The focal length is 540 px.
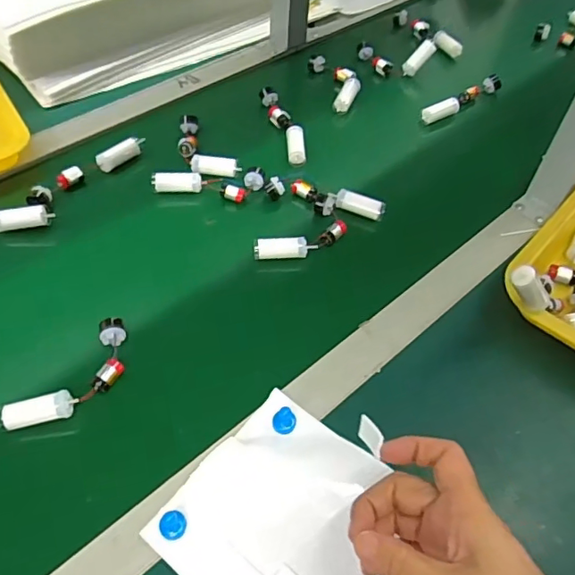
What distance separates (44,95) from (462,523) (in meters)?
0.665

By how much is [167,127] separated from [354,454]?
0.450m

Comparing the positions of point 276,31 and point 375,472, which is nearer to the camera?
point 375,472

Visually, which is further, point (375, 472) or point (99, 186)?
point (99, 186)

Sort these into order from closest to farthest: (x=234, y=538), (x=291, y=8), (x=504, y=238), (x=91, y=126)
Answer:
(x=234, y=538)
(x=504, y=238)
(x=91, y=126)
(x=291, y=8)

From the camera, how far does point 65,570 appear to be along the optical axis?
13.90 inches

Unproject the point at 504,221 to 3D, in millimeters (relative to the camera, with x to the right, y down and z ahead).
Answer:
(233, -70, 578)

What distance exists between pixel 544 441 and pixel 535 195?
282mm

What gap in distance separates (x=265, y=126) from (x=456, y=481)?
0.499 m

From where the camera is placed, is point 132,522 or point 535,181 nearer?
point 132,522

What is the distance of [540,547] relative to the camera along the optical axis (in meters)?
0.386

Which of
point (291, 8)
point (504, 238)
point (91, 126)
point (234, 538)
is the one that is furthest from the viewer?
point (291, 8)

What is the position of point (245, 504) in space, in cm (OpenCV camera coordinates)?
(-3.0, 15.8, 39.2)

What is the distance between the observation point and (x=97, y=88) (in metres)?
0.701

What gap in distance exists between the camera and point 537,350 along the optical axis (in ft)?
1.561

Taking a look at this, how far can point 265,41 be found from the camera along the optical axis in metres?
0.792

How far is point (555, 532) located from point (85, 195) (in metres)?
0.544

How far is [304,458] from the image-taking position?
0.412 m

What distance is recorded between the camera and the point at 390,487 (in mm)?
333

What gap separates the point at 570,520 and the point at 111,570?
0.327 meters

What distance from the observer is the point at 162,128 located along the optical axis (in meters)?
0.652

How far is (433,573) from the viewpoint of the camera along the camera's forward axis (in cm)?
27.2

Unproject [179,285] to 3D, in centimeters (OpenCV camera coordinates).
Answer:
(-10.8, -0.2, 53.7)
